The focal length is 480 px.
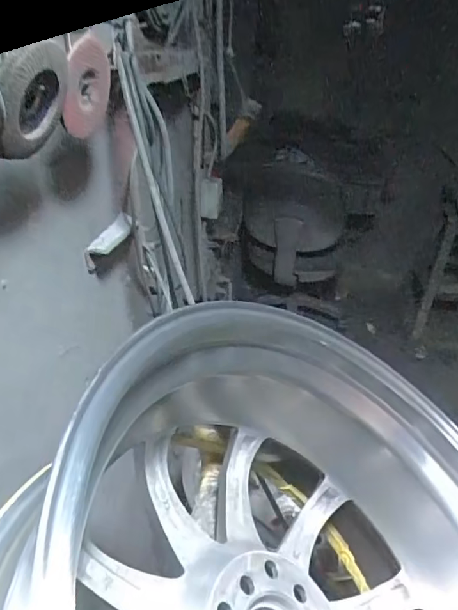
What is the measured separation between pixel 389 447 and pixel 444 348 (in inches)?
62.04

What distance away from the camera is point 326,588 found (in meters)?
0.79

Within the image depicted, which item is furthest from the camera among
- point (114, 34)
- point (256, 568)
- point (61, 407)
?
point (61, 407)

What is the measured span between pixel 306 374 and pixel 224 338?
4.61 inches

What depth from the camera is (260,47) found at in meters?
0.95

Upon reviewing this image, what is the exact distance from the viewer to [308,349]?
50.2cm

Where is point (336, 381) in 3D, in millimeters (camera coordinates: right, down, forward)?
(115, 81, 514)

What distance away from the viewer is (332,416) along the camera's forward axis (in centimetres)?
52.5

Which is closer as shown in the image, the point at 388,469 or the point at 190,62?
the point at 388,469

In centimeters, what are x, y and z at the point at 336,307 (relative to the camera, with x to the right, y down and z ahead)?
(47.2, 1.0, 211.4)

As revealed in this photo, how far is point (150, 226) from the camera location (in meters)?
0.77

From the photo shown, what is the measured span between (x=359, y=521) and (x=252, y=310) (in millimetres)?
328

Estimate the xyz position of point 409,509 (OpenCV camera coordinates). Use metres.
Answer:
(0.194, 0.220, 0.519)

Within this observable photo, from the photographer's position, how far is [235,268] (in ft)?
5.41

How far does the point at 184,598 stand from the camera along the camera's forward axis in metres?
0.40

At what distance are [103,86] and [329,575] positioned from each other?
80.6 centimetres

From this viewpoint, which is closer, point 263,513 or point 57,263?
point 57,263

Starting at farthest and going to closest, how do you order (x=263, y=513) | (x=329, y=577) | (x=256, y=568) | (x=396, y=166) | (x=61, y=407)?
1. (x=396, y=166)
2. (x=263, y=513)
3. (x=329, y=577)
4. (x=61, y=407)
5. (x=256, y=568)

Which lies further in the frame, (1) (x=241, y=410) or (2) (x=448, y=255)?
(2) (x=448, y=255)

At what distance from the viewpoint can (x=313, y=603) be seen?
43.6cm

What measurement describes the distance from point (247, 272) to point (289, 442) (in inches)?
48.51

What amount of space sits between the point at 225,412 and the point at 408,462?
0.20m

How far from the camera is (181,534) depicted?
44.9 centimetres
